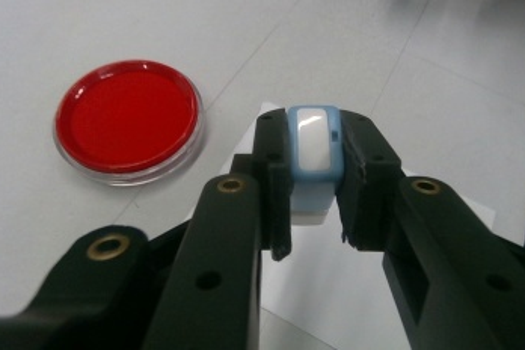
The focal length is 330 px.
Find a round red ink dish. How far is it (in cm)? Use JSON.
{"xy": [127, 132], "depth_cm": 17.8}
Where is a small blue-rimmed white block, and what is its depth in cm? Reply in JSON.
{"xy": [313, 119], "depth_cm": 10.5}
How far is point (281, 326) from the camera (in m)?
0.153
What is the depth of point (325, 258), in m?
0.170
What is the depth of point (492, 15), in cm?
27.6
